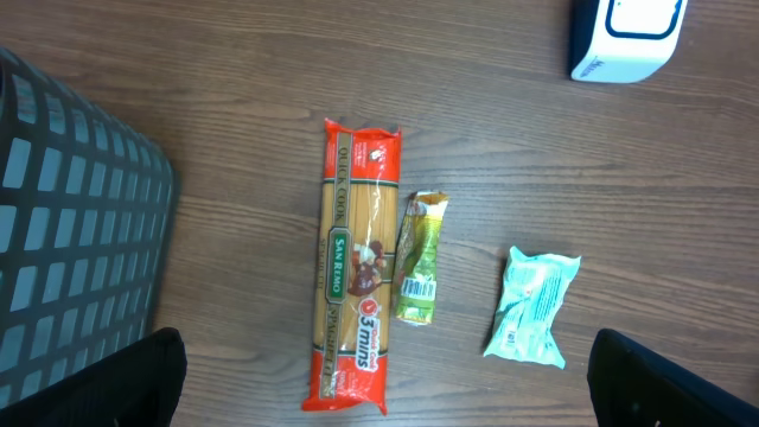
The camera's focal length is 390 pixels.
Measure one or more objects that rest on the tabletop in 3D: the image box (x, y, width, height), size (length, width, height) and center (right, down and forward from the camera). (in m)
- green yellow snack packet: [393, 192, 55, 133]; [0.134, 0.044, 0.057]; [0.040, 0.045, 0.414] m
- red spaghetti packet: [302, 120, 100, 295]; [0.300, 0.082, 0.042]; [-0.026, 0.055, 0.420] m
- light blue packet: [484, 247, 97, 122]; [0.121, 0.082, 0.029]; [0.170, 0.103, 0.427] m

